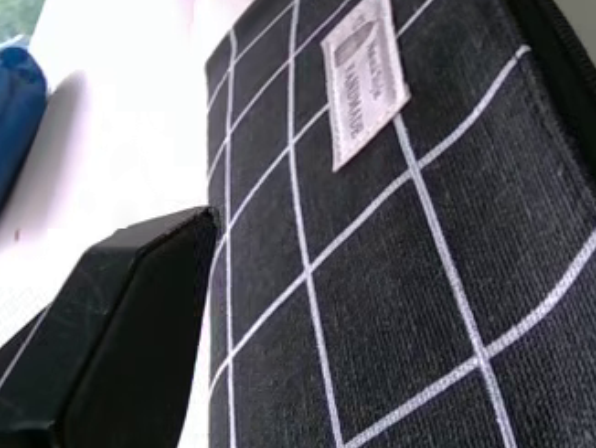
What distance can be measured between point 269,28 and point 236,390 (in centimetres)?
11.8

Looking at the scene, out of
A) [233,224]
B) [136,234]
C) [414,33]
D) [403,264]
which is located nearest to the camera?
[136,234]

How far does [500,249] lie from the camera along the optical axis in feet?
0.366

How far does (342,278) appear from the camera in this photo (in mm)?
148

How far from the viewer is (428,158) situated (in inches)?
5.39

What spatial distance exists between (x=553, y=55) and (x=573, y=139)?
0.073 ft

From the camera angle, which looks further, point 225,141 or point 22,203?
point 22,203

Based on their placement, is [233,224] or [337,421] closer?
[337,421]

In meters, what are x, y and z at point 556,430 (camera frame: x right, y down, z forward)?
(0.035, 0.028, 0.094)

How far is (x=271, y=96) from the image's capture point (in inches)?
8.29

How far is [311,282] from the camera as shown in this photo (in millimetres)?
157

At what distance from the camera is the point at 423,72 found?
0.148 m

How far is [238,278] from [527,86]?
93 millimetres

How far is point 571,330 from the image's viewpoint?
9.5cm

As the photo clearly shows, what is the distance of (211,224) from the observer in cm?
10.9

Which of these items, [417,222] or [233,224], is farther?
[233,224]

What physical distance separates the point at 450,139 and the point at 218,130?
117mm

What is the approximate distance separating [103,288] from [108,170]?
1.008ft

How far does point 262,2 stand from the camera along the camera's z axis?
244 mm

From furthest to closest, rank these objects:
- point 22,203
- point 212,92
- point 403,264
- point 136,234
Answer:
point 22,203, point 212,92, point 403,264, point 136,234

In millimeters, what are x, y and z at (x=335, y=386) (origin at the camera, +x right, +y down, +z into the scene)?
(7, 31, 137)

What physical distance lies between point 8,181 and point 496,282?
473 millimetres

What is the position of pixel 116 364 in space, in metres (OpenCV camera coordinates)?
(-0.017, 0.013, 0.071)
